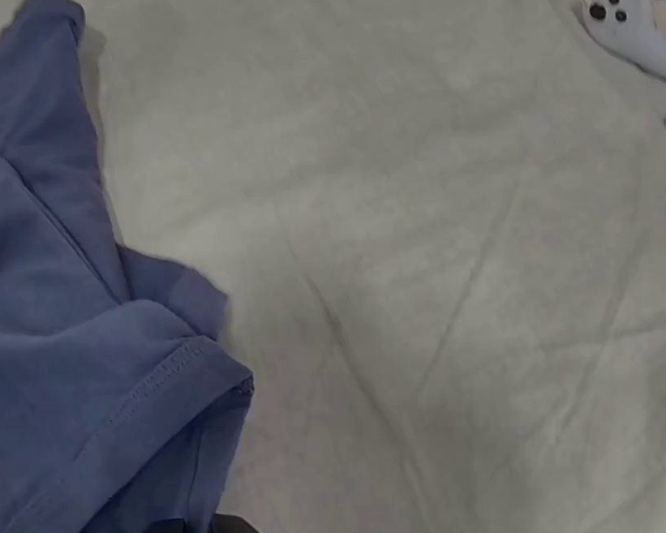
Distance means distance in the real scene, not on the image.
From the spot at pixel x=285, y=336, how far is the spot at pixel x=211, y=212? 7.0 centimeters
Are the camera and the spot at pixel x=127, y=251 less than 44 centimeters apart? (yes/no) Yes
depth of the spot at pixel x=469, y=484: 14.0 centimeters
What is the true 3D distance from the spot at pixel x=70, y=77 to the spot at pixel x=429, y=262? 23.5 centimeters
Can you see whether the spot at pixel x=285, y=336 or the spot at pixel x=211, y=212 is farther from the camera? The spot at pixel x=211, y=212
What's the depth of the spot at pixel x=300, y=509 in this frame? 13.2 centimeters
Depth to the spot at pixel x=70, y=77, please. 24.1 centimeters
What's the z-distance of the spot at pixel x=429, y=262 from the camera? 18.9 centimeters
